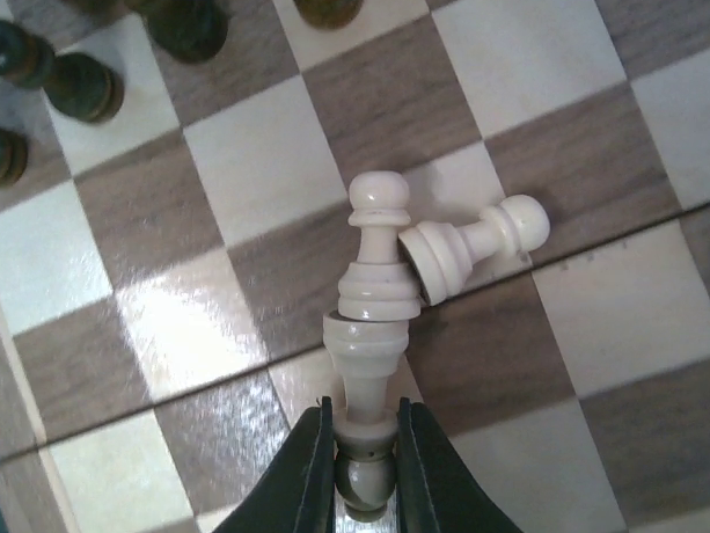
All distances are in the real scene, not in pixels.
Give me the direct distance from the spot at (513, 140) to the spot at (228, 452). Answer: 0.094 m
Give me the direct distance from the spot at (171, 334) to the spot at (5, 389). Answer: 0.049 m
Give me the direct distance from the spot at (283, 269) to the spot at (539, 402). Answer: 0.062 m
The spot at (5, 389) is how far from the camera? Answer: 0.112 m
Work out how far the spot at (513, 140) is from the camera's viewpoint. Answer: 0.094 m
